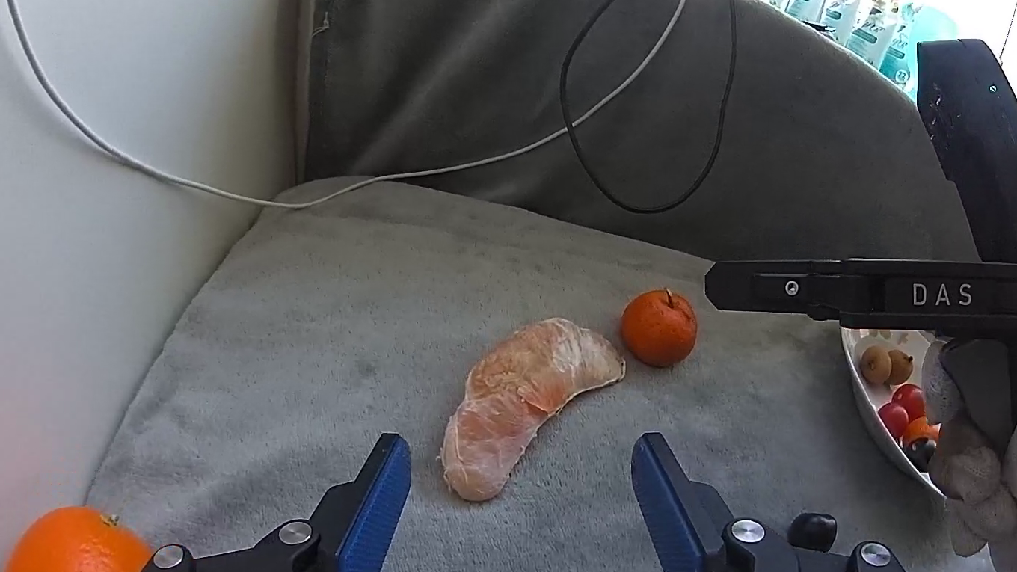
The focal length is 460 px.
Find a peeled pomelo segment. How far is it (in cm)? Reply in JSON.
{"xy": [550, 361], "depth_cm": 19.5}
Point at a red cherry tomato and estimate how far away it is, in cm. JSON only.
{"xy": [894, 419], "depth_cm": 21.8}
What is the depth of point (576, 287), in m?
0.262
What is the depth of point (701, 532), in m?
0.073
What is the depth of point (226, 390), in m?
0.165
